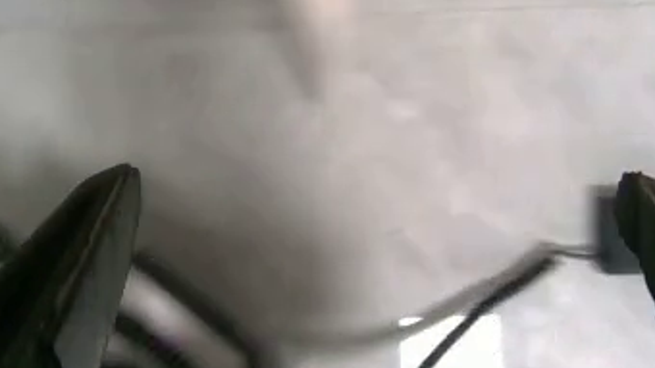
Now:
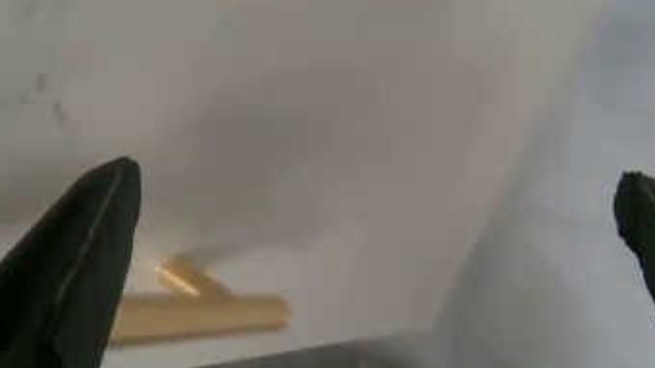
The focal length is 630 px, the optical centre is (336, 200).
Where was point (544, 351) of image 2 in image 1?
[262, 140]
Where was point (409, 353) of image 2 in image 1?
[146, 170]
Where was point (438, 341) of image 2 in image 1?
[170, 154]
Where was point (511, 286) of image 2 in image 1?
[224, 89]
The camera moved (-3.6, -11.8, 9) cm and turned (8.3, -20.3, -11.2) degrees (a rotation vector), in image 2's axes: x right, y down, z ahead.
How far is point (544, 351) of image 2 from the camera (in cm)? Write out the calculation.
In image 1: (262, 140)
Lens distortion: small
Without the rotation = (262, 140) rotated by (-8.3, 20.3, 11.2) degrees = (492, 240)
Shift in y = 240 - 351 = -111 px
Pixels from centre = 240 - 200 = 40 px
Depth = (focal length * move down - pixels from centre * move ahead) / shift = (630 * (-11.8) - 40 * 9) / (-111) = (-7434 - 360) / (-111) = -7794 / (-111) = 70.2 cm
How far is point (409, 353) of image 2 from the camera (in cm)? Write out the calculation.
In image 1: (146, 170)
Lens distortion: small
Without the rotation = (146, 170) rotated by (-8.3, 20.3, 11.2) degrees = (374, 248)
Shift in y = 248 - 353 = -105 px
Pixels from centre = 248 - 200 = 48 px
Depth = (focal length * move down - pixels from centre * move ahead) / shift = (630 * (-11.8) - 48 * 9) / (-105) = (-7434 - 432) / (-105) = -7866 / (-105) = 74.9 cm
